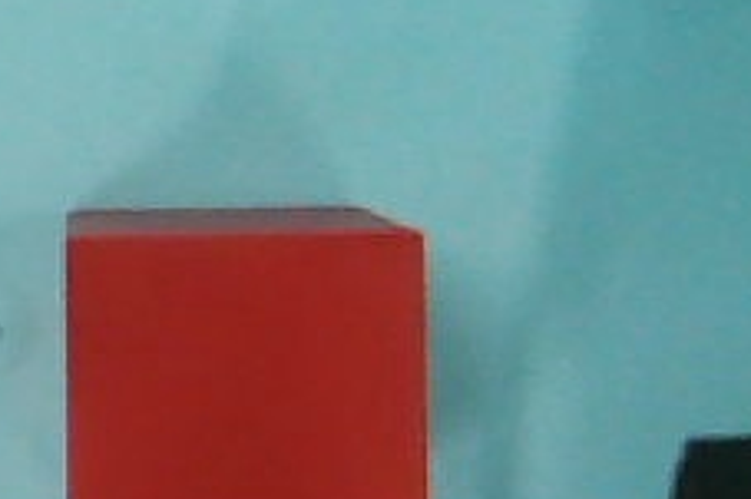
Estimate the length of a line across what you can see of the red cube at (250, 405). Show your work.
True size ≈ 3.4 cm
Endpoints: (71, 408), (425, 403)
Size in the image = √((425 - 71)² + (408 - 403)²) = 354 px
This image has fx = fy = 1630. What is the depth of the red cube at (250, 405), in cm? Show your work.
Depth = focal length · true size / size in the image = 1630 · 3.4 / 354 = 15.7 cm
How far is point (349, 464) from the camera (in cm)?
15.8
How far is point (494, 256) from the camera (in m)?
0.195
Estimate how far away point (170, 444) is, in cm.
15.6
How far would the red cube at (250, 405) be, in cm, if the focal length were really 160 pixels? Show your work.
Depth = focal length · true size / size in the image = 160 · 3.4 / 354 = 1.5 cm
